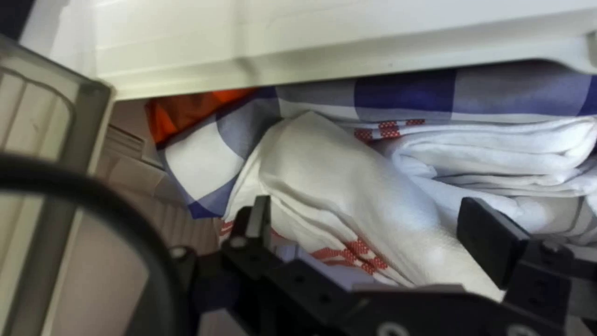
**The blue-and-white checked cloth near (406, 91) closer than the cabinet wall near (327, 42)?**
nope

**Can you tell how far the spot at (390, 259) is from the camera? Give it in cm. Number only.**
19

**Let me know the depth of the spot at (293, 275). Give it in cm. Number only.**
9

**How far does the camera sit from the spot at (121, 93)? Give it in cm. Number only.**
16

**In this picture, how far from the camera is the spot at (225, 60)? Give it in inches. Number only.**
5

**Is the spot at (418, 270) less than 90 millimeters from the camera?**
nope

